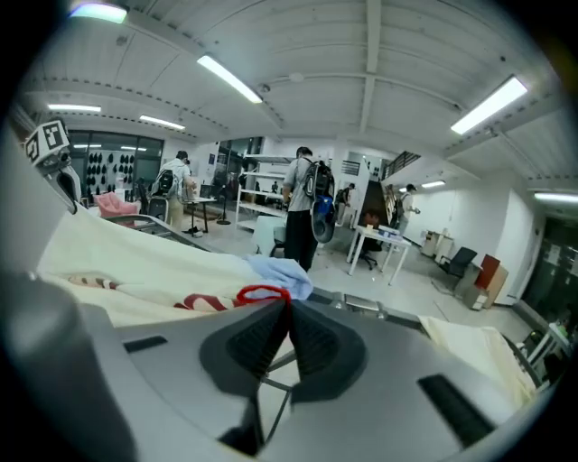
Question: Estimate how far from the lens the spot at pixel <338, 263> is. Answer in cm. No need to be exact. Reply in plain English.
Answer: The depth of the spot at pixel <338, 263> is 245 cm.

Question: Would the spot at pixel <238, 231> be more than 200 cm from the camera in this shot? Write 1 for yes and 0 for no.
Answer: 1

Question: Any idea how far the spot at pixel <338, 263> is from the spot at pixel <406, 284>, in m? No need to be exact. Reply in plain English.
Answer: Measured in 3D, the distance from the spot at pixel <338, 263> to the spot at pixel <406, 284> is 1.37 m.

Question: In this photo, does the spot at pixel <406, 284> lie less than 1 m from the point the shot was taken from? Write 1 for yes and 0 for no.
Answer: 0

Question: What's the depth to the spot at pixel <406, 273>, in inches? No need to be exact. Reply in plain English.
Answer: The camera is separated from the spot at pixel <406, 273> by 93 in.

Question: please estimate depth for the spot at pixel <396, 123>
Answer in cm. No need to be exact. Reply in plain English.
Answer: The estimated depth of the spot at pixel <396, 123> from the camera is 176 cm.

